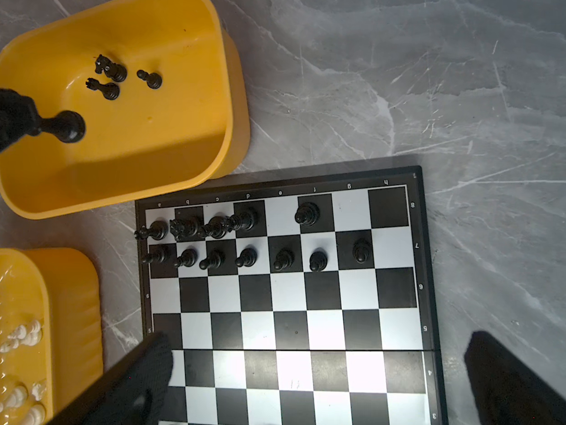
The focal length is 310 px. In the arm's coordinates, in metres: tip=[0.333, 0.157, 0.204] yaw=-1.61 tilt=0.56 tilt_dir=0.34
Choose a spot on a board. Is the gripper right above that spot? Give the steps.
Board: pixel (305, 352)
Spot straight below the gripper: (359, 246)
Error right in the picture ≈ -0.049 m
Error up in the picture ≈ -0.090 m
Picture right, in the arm's axes = (cos(yaw), sin(yaw)) = (cos(-1.61), sin(-1.61)) = (-0.039, -0.999)
Picture up, in the arm's axes = (-sin(yaw), cos(yaw)) = (0.999, -0.039)
Move = error right × picture right + error up × picture up = -0.049 × (-0.039, -0.999) + (-0.090) × (0.999, -0.039) = (-0.088, 0.052) m
Target = tip + move = (0.333, 0.157) + (-0.088, 0.052) = (0.245, 0.209) m
Distance to move = √((-0.088)² + 0.052²) = 0.102 m
Lined up (within 0.02 m)? 0.102 ≥ 0.02, so no
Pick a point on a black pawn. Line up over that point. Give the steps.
Black pawn: pixel (247, 257)
Spot straight below the gripper: (359, 246)
Error right in the picture ≈ -0.099 m
Error up in the picture ≈ -0.012 m
Picture right, in the arm's axes = (cos(yaw), sin(yaw)) = (cos(-1.61), sin(-1.61)) = (-0.039, -0.999)
Picture up, in the arm's axes = (-sin(yaw), cos(yaw)) = (0.999, -0.039)
Move = error right × picture right + error up × picture up = -0.099 × (-0.039, -0.999) + (-0.012) × (0.999, -0.039) = (-0.008, 0.099) m
Target = tip + move = (0.333, 0.157) + (-0.008, 0.099) = (0.325, 0.256) m
Distance to move = √((-0.008)² + 0.099²) = 0.099 m
Lined up before moving (within 0.02 m)? 0.099 ≥ 0.02, so no
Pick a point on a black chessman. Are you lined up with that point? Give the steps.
Black chessman: pixel (157, 231)
Spot straight below the gripper: (359, 246)
Error right in the picture ≈ -0.193 m
Error up in the picture ≈ 0.007 m
Picture right, in the arm's axes = (cos(yaw), sin(yaw)) = (cos(-1.61), sin(-1.61)) = (-0.039, -0.999)
Picture up, in the arm's axes = (-sin(yaw), cos(yaw)) = (0.999, -0.039)
Move = error right × picture right + error up × picture up = -0.193 × (-0.039, -0.999) + 0.007 × (0.999, -0.039) = (0.015, 0.193) m
Target = tip + move = (0.333, 0.157) + (0.015, 0.193) = (0.348, 0.350) m
Distance to move = √(0.015² + 0.193²) = 0.194 m
Lined up (within 0.02 m)? 0.194 ≥ 0.02, so no
